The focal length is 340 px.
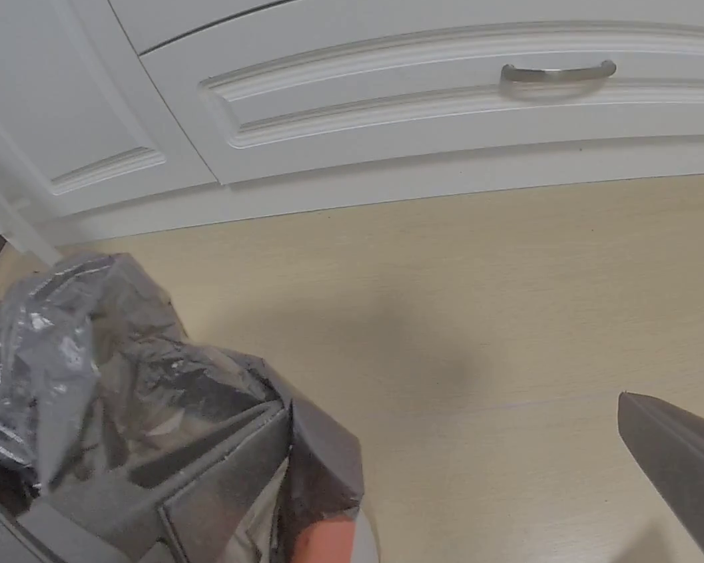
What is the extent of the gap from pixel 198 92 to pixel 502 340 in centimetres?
39.0

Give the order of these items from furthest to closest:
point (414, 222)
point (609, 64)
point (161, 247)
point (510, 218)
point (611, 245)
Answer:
point (161, 247) > point (414, 222) > point (510, 218) > point (611, 245) > point (609, 64)

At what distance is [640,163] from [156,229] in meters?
0.720

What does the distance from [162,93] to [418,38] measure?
0.888 ft

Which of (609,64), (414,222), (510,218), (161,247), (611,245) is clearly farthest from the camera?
(161,247)

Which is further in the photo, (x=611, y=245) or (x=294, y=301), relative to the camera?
(x=294, y=301)

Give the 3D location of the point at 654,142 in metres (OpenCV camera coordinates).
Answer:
(0.339, -0.155, 0.272)

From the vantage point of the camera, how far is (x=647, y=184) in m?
0.318

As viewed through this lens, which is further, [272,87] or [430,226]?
[430,226]

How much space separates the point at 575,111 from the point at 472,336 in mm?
250

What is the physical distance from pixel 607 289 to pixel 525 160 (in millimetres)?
171

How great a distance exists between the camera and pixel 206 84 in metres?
0.313

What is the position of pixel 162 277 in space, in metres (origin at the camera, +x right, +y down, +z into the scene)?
(-0.281, 0.000, 0.504)

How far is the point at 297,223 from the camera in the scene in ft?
1.544

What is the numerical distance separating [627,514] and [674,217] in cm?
33.2

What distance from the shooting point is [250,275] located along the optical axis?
1.478 ft

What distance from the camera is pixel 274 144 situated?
367 mm

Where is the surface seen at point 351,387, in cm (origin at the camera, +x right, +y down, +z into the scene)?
(-0.3, 10.2, 33.6)

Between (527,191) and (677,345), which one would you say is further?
(527,191)

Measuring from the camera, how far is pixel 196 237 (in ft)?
1.717

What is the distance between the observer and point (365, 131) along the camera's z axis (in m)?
0.335

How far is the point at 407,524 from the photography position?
259mm

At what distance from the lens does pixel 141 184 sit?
17.91 inches
